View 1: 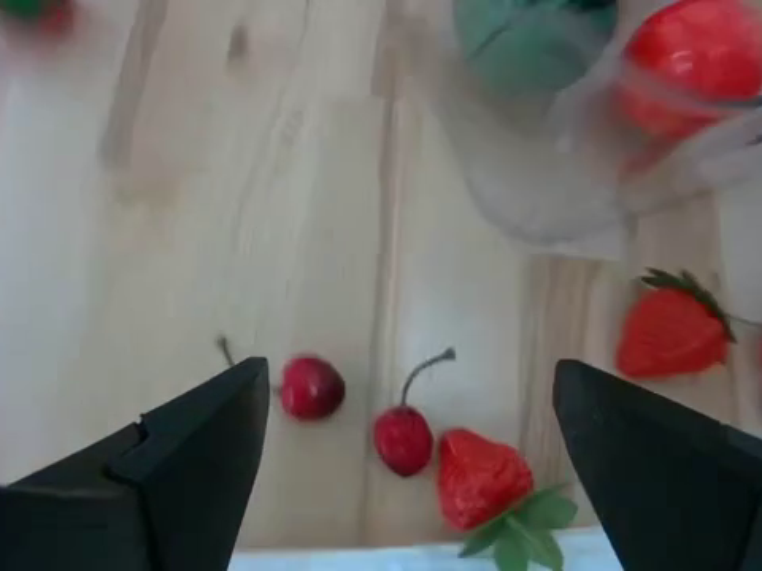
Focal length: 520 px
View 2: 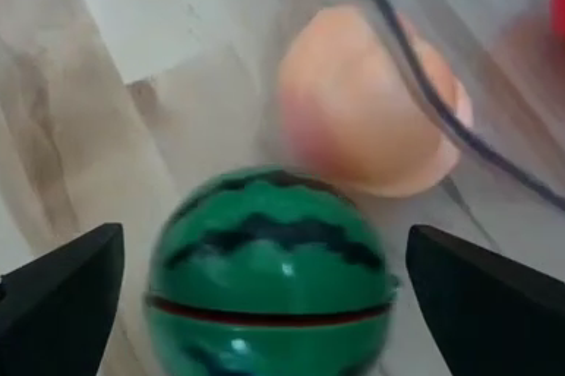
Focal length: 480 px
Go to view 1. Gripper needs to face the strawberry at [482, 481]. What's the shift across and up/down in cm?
right: 2.7; down: 5.9

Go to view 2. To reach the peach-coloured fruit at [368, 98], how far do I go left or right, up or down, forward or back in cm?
right: 2.8; up: 2.8; forward: 2.9

